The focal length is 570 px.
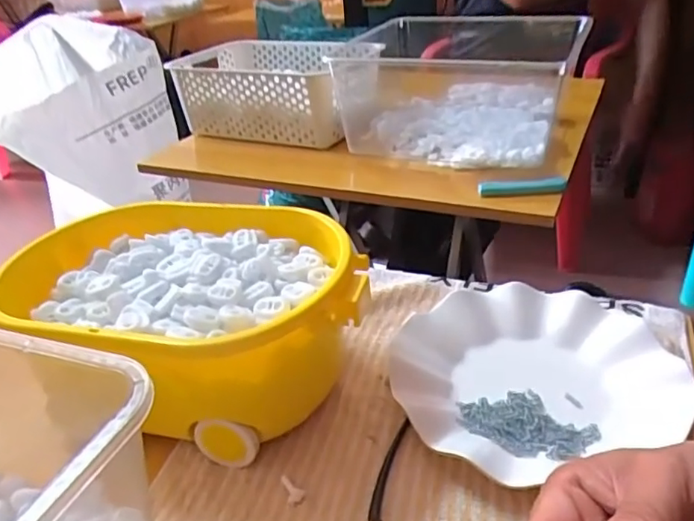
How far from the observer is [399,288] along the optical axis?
501 millimetres

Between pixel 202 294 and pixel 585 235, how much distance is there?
4.370 ft

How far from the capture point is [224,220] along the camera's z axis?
1.471 feet

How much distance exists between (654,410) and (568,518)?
0.14 m

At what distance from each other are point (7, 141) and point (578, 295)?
118.5 centimetres

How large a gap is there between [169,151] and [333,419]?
61.5cm

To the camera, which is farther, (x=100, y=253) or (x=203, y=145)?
(x=203, y=145)

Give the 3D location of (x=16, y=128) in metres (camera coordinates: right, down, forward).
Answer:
(-0.666, -0.266, 1.155)

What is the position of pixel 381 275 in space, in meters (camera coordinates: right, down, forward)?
(0.032, 0.014, 0.528)

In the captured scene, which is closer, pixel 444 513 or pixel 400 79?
pixel 444 513

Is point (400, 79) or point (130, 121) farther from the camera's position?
point (130, 121)

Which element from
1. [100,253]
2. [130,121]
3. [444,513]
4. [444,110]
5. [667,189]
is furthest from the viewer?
[667,189]

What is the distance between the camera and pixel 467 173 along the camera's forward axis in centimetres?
74.3

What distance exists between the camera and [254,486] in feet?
1.13

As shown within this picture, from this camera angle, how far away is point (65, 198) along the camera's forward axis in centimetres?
143.1

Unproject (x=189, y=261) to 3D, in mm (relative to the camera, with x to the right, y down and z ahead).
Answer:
(-106, 1, 385)

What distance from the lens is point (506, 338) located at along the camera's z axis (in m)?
0.43

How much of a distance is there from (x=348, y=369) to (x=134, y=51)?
1.10m

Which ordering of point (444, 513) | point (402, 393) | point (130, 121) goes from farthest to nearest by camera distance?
1. point (130, 121)
2. point (402, 393)
3. point (444, 513)

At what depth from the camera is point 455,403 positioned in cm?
38.0

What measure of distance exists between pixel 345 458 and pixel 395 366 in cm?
6.9

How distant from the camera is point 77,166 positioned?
48.70 inches

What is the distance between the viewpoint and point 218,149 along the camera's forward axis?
87.5 cm
